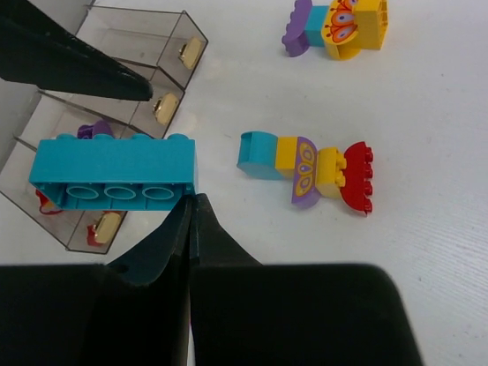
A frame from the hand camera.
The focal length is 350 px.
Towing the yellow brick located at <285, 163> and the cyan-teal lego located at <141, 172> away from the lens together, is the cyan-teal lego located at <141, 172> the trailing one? yes
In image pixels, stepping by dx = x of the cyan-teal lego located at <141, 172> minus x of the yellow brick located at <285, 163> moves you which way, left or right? left
